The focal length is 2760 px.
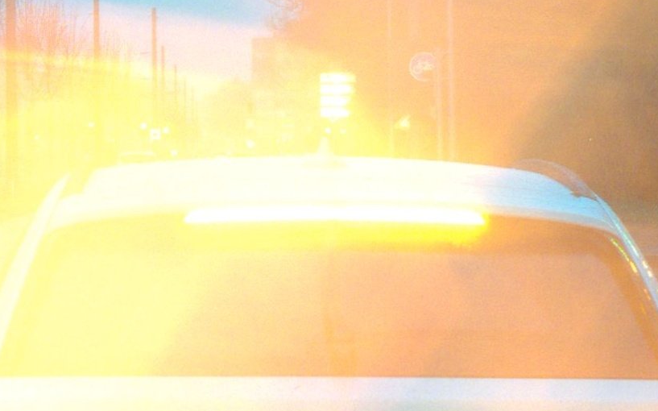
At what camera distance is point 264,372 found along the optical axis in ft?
16.1

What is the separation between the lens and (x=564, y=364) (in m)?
4.91

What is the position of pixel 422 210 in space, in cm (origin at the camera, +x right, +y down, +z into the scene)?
(17, 1, 514)

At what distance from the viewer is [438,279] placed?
4.90m

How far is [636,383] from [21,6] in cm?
6479

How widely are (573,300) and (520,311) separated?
0.11 m

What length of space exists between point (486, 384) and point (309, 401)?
328 mm

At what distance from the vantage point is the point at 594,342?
194 inches

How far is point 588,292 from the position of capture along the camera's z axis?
4.91 meters

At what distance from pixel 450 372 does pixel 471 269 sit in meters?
0.19

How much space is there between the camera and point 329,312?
4.92m

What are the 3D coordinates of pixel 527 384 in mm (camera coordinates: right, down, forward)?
(355, 318, 4943)

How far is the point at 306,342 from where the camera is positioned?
4903 mm

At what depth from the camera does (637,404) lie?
4.94 m

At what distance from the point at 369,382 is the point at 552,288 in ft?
1.20

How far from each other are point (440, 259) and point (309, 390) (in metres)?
0.33

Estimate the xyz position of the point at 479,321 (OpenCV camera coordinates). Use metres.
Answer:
(0.27, 0.20, 4.89)

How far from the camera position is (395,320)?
489 centimetres
